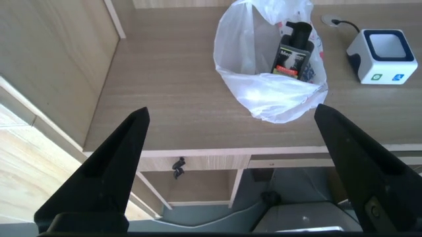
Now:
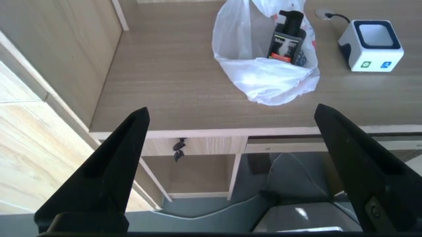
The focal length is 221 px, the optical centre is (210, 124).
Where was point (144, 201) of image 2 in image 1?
[142, 211]
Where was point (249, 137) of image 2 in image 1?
[252, 156]
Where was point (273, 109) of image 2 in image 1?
[279, 127]
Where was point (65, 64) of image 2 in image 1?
[55, 82]
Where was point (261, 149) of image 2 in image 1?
[265, 164]
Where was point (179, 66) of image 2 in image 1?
[179, 77]
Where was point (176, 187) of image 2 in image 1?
[176, 196]
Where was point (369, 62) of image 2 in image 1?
[380, 75]
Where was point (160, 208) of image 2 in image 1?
[160, 216]
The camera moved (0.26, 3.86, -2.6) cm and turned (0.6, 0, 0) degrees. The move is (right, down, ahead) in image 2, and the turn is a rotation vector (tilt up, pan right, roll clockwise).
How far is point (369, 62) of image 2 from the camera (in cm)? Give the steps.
Match in image 1: (380, 75)
Lens distortion: small
Corrected for the turn = (380, 75) rotated by (-0.6, 0, 0) degrees = (380, 77)
Shift in y = 77 − 62 = 15 px
Pixels from centre = 77 − 124 = -47 px
Depth = (focal length × move down − pixels from centre × move ahead) ÷ shift = (221 × 3.86 − (-47) × (-2.6)) ÷ 15 = (853.06 − 122.2) ÷ 15 = 730.86 ÷ 15 = 48.7 cm
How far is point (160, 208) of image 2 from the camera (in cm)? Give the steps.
Match in image 1: (160, 216)
Lens distortion: small
Corrected for the turn = (160, 216) rotated by (-0.6, 0, 0) degrees = (160, 219)
Shift in y = 219 − 208 = 11 px
Pixels from centre = 219 − 124 = 95 px
Depth = (focal length × move down − pixels from centre × move ahead) ÷ shift = (221 × 3.86 − 95 × (-2.6)) ÷ 11 = (853.06 − (-247)) ÷ 11 = 1100.06 ÷ 11 = 100.0 cm
